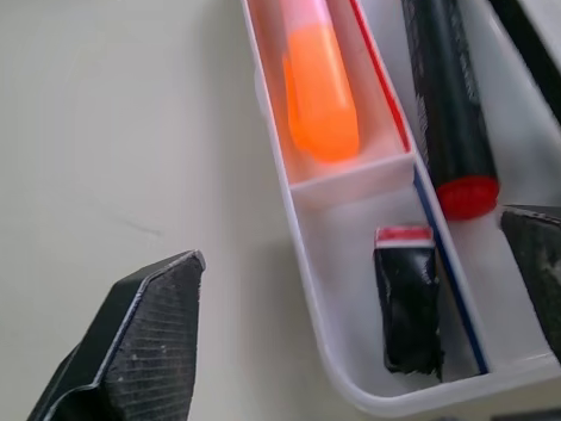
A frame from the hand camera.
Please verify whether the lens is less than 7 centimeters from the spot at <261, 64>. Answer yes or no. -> No.
